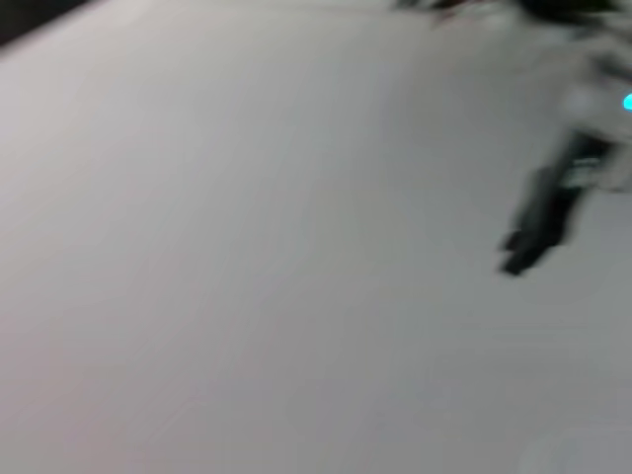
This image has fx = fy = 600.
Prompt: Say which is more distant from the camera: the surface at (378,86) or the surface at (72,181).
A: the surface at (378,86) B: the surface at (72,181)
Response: A

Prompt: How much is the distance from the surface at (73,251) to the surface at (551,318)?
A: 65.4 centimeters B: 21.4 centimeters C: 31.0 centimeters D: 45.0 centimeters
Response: D

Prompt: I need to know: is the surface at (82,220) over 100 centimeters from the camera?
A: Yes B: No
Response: B

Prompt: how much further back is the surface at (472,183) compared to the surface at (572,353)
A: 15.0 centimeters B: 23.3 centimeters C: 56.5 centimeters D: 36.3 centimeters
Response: A

